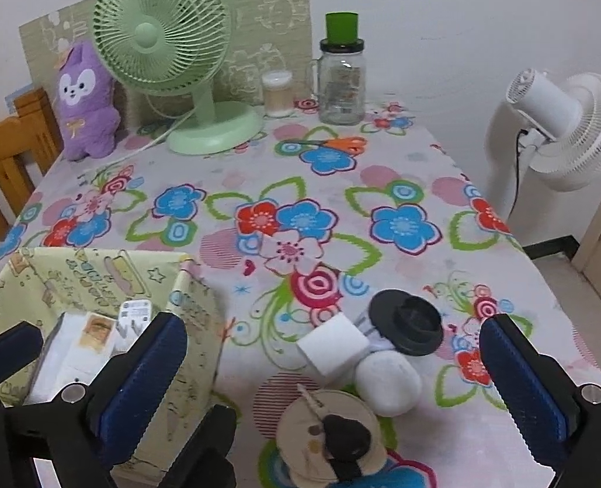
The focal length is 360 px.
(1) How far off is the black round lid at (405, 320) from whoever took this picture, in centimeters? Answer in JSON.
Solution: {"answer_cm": 27.8}
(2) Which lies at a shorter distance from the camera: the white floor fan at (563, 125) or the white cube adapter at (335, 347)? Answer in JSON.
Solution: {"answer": "white cube adapter"}
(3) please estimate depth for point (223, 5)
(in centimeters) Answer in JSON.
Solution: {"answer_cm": 36.6}
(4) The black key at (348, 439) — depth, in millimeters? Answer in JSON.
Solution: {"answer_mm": 222}
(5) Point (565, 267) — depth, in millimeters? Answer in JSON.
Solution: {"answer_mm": 1175}
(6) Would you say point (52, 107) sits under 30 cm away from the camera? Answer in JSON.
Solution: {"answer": false}
